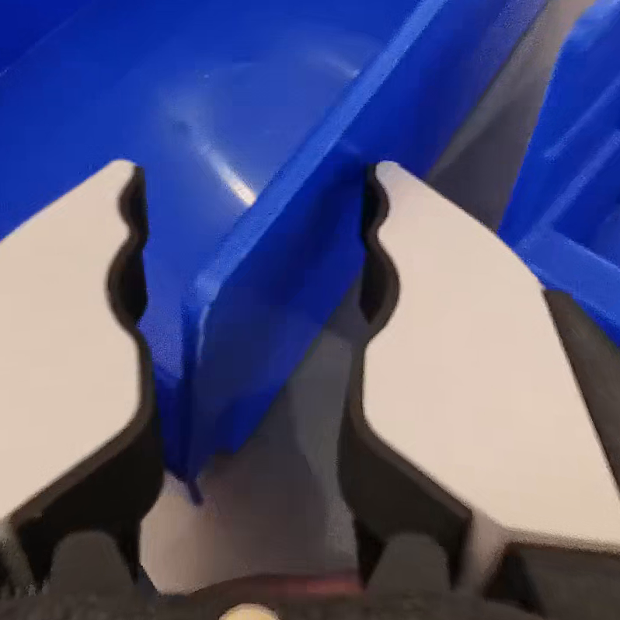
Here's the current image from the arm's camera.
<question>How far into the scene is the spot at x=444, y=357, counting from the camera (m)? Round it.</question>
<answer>About 0.08 meters.</answer>
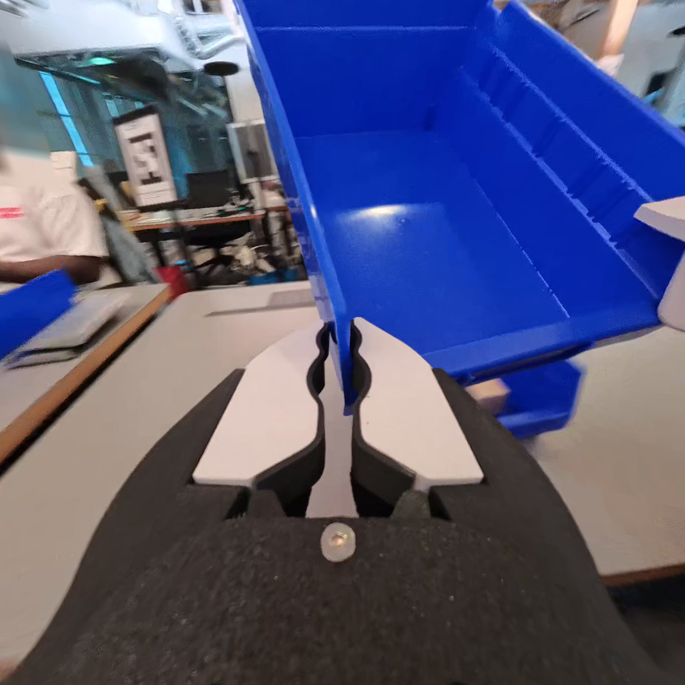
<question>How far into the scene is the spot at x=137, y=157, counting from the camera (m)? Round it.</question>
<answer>About 1.04 meters.</answer>
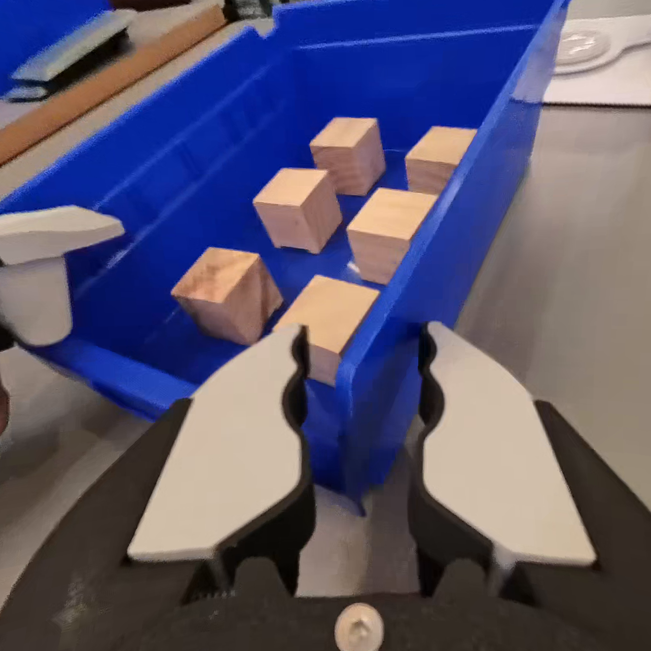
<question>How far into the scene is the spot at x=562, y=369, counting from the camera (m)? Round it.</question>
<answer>About 0.18 meters.</answer>
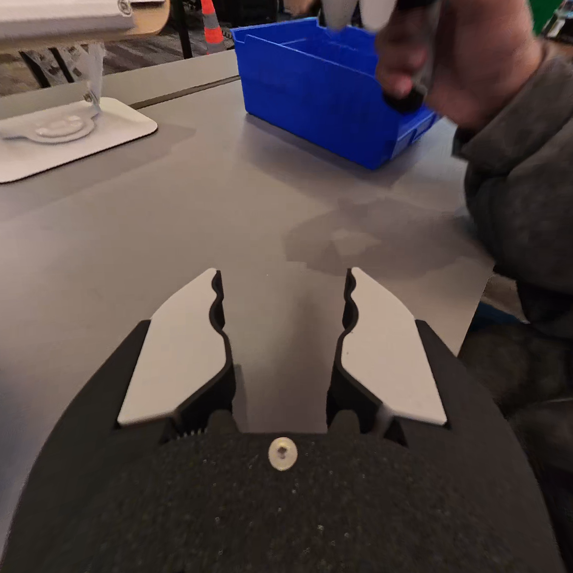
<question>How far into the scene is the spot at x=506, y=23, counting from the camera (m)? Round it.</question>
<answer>About 0.16 meters.</answer>
